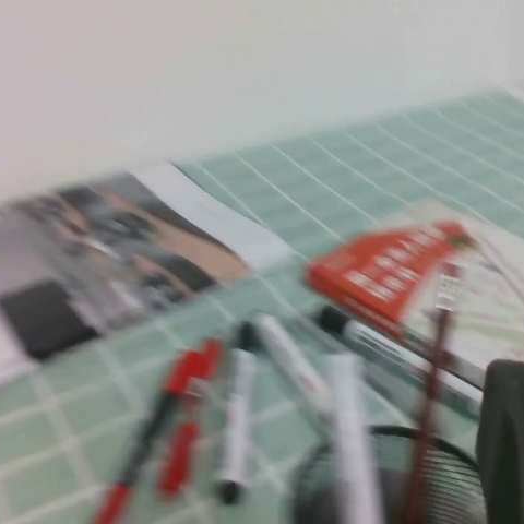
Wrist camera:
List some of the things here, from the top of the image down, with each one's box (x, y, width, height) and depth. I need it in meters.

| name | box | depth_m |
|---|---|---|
| white marker | [317, 306, 166, 111] | 0.480 |
| white marker | [253, 313, 79, 119] | 0.468 |
| white marker | [217, 323, 41, 181] | 0.377 |
| red marker | [158, 340, 63, 158] | 0.383 |
| red marker | [92, 350, 114, 174] | 0.448 |
| black mesh pen cup | [288, 426, 198, 98] | 0.304 |

